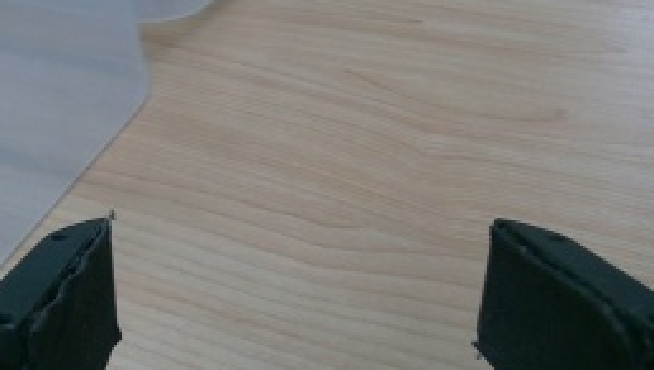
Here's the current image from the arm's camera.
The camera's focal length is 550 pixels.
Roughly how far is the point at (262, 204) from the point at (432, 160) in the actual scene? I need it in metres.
0.072 m
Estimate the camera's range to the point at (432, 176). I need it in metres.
0.225 m
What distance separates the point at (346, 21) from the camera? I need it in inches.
12.3 in
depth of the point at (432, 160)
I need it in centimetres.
23.2 cm
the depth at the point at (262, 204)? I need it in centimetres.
21.0 cm
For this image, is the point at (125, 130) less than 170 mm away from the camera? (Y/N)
N
